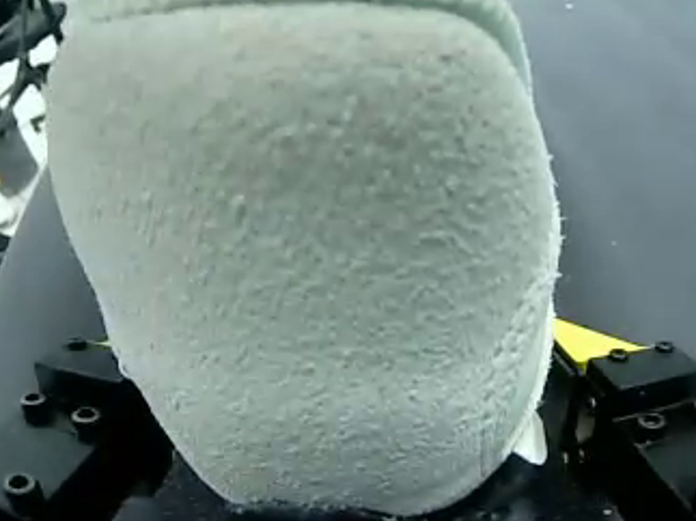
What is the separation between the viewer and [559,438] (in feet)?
0.287

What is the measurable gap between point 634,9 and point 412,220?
325mm

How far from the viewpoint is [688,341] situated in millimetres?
114

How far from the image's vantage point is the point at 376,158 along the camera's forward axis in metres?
0.045

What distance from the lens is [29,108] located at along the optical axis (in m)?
1.806

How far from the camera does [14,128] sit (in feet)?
4.368

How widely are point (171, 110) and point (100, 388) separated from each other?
0.055 metres

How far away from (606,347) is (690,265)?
0.079m

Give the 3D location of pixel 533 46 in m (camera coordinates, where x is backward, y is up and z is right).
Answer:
(-0.224, 0.119, 0.107)

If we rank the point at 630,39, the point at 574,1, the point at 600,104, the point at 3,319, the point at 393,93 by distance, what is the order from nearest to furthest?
the point at 393,93 → the point at 3,319 → the point at 600,104 → the point at 630,39 → the point at 574,1

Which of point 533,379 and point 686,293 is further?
point 686,293

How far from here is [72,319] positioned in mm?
155

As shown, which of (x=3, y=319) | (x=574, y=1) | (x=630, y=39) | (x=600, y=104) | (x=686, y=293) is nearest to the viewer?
(x=686, y=293)

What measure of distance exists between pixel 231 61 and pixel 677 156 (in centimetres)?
19.7

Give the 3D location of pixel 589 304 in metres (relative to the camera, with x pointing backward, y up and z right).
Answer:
(-0.130, -0.017, 0.075)

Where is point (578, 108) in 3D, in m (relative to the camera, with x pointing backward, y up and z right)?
(-0.186, 0.067, 0.109)

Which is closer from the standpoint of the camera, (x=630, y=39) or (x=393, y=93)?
(x=393, y=93)

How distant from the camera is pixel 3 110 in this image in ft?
4.377

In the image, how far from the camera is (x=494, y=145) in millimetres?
46

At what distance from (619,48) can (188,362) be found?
27.5cm

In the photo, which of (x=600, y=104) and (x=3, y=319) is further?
(x=600, y=104)

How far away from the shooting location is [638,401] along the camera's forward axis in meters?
0.067

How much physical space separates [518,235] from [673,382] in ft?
0.158
